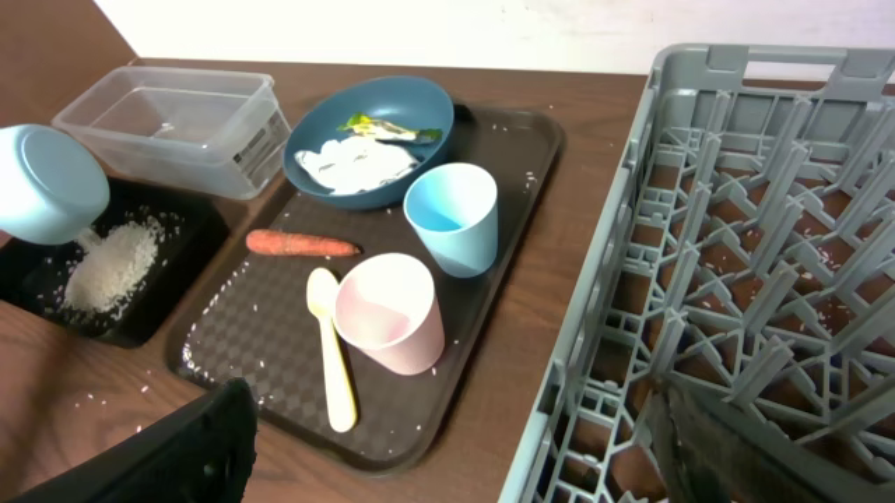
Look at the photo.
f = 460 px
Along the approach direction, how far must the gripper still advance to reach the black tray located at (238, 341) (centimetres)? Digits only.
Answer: 28.4
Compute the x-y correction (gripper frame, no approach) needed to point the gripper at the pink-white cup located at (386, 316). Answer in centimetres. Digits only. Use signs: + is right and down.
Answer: -4.7, 13.2
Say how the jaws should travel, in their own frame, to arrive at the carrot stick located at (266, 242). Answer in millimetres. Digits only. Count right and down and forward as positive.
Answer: -186, 118, 358
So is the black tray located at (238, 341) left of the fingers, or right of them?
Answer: left
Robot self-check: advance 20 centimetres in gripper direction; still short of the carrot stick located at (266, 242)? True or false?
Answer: true
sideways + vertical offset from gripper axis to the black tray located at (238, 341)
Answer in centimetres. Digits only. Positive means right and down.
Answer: -19.8, 19.0
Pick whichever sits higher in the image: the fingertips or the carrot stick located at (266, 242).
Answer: the carrot stick located at (266, 242)
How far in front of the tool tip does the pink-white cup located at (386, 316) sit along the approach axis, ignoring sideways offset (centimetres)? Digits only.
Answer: 24.1
